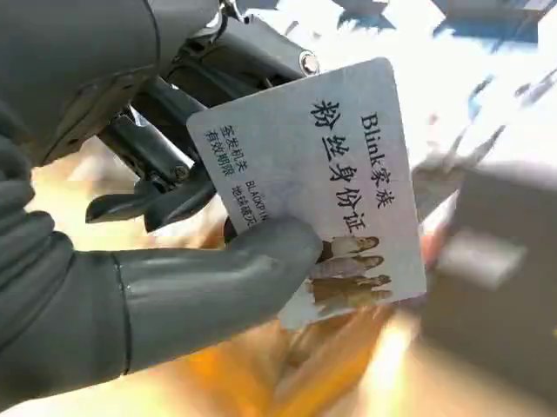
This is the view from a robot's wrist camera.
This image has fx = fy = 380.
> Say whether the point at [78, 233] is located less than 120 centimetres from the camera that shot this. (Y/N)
Y
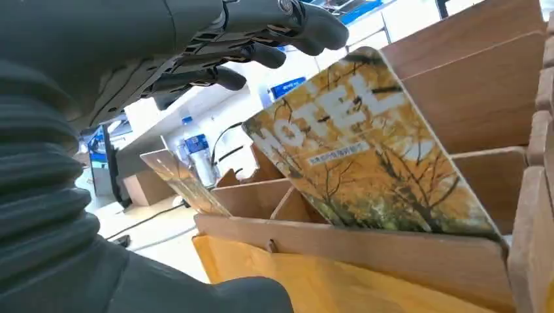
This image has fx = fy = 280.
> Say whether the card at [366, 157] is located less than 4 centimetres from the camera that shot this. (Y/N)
N
